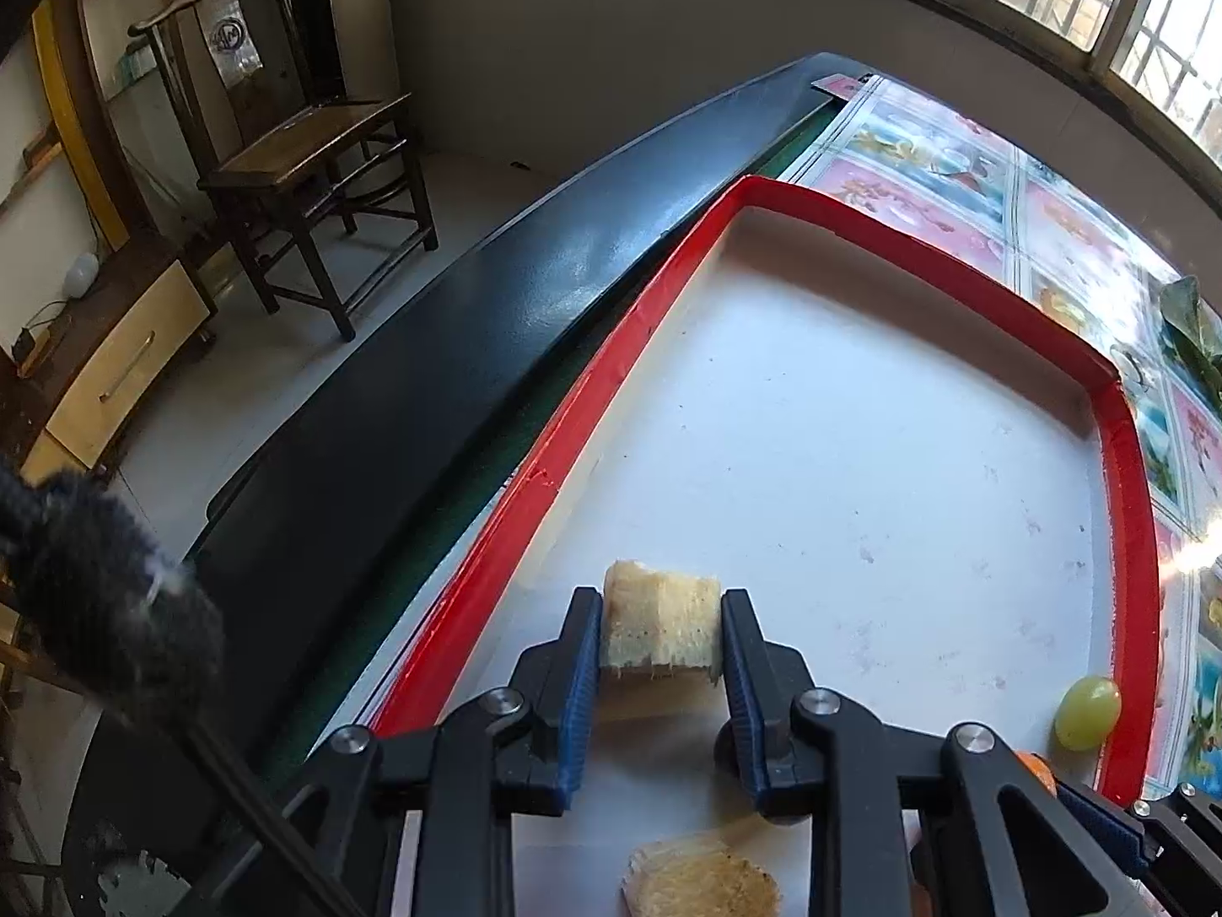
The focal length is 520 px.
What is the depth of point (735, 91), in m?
0.309
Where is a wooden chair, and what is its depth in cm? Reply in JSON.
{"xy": [313, 151], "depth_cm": 72.8}
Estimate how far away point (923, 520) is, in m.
0.151
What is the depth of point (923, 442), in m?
0.166
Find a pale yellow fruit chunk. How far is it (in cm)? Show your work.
Position in the image: (659, 625)
Edge pixels: (655, 670), (667, 570)
Span in the image = sqrt((667 - 655)^2 + (670 - 570)^2) = 101 px
Real span: about 2.2 cm
Distance from the camera = focal length * real span / span in the image = 520 * 2.2 / 101 = 11.3 cm
